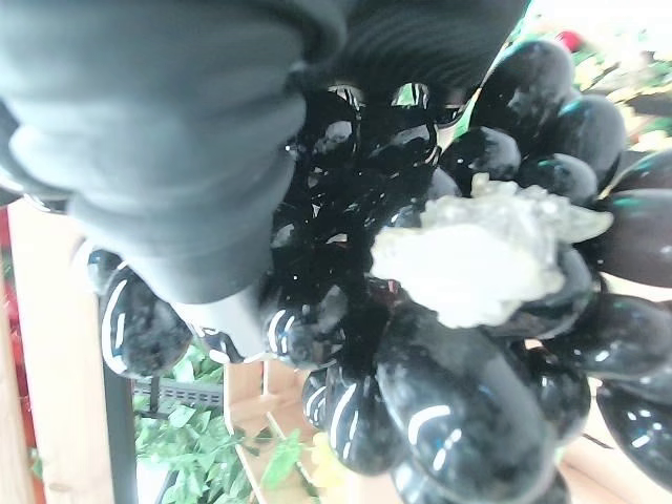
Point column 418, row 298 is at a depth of 61 mm.
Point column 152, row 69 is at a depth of 36 mm.
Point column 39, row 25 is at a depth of 31 mm.
